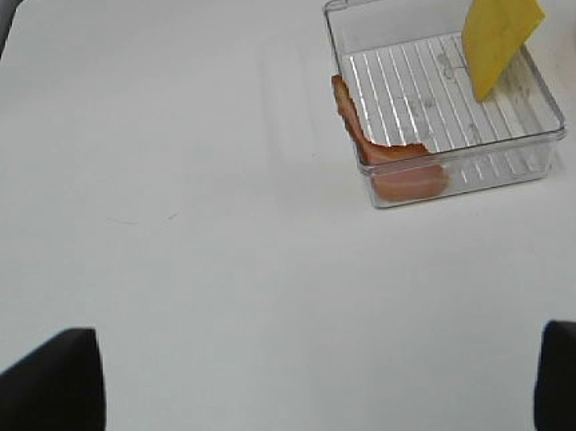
Of the surface at column 66, row 131 and the surface at column 346, row 204, the camera is closer to the surface at column 346, row 204.
From where the picture was taken, the surface at column 100, row 94 is about 57.7 centimetres away.
The distance between the lens and the surface at column 238, row 327 is 41.1 centimetres.
The estimated depth of the surface at column 118, row 424 from the camera is 38.6 centimetres.
Along the camera's viewing axis, the surface at column 532, row 84 is 44.8 centimetres out.
